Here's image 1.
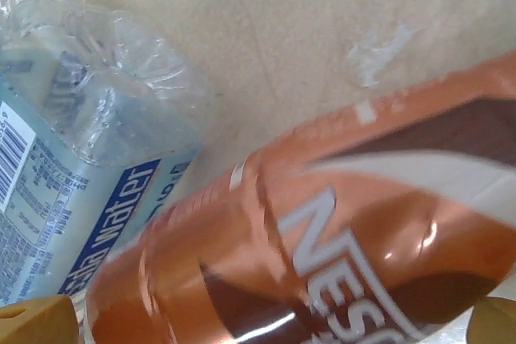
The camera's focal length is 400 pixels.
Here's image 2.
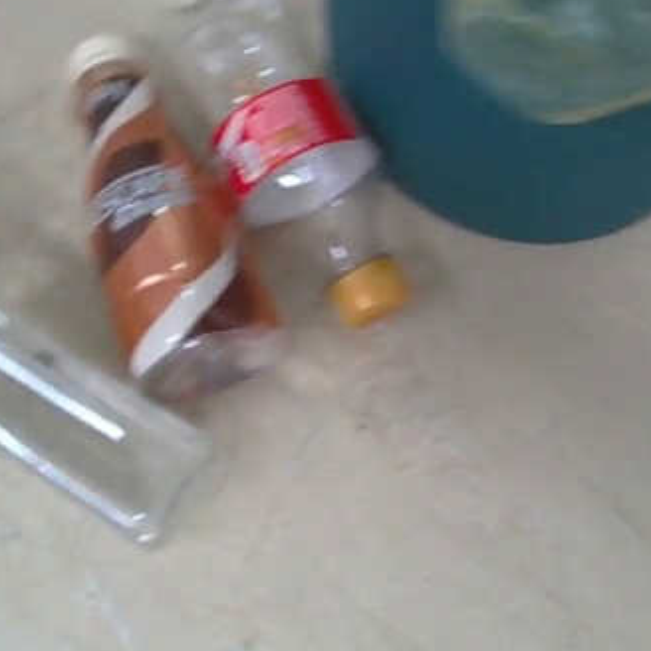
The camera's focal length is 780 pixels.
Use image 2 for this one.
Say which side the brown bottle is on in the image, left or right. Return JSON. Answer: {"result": "left"}
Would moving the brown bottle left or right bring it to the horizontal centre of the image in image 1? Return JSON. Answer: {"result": "left"}
